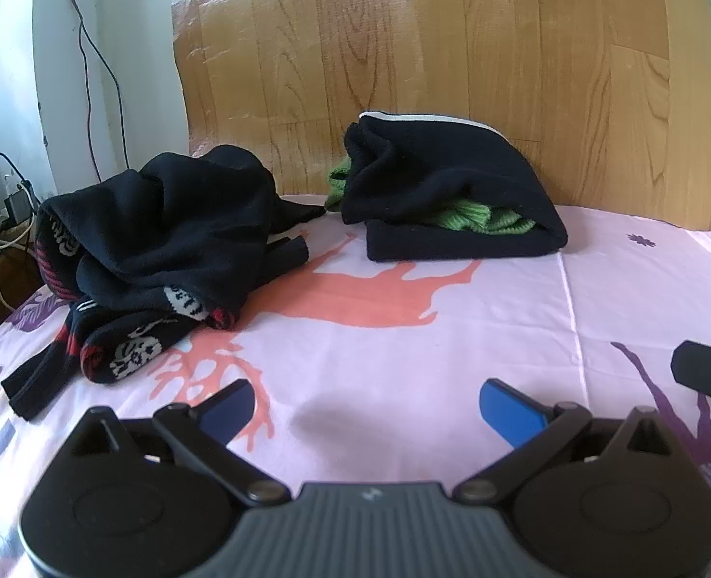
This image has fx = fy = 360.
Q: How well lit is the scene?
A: It is well lit, with brighter light toward the left side.
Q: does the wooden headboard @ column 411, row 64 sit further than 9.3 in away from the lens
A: Yes.
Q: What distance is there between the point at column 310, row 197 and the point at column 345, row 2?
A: About 10.2 in.
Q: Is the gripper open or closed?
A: The gripper is open, with a wide gap between its fingers.
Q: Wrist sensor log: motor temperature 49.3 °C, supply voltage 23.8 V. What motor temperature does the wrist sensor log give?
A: 49.3 °C
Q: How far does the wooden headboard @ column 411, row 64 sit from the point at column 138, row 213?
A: About 12.9 in.
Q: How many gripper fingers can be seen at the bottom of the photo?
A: Two gripper fingers can be seen.
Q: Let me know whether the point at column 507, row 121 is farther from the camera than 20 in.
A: No.
